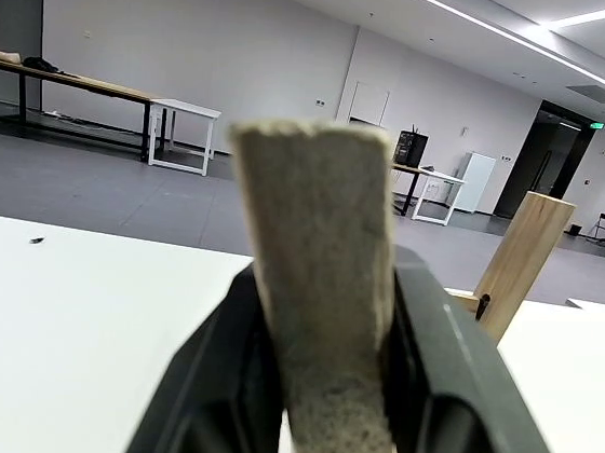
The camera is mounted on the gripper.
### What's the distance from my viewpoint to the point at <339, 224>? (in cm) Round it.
6 centimeters

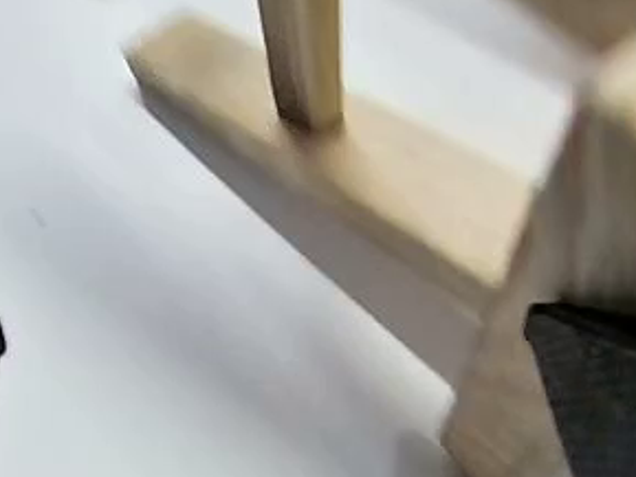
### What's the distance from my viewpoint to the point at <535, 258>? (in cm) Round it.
10 centimeters

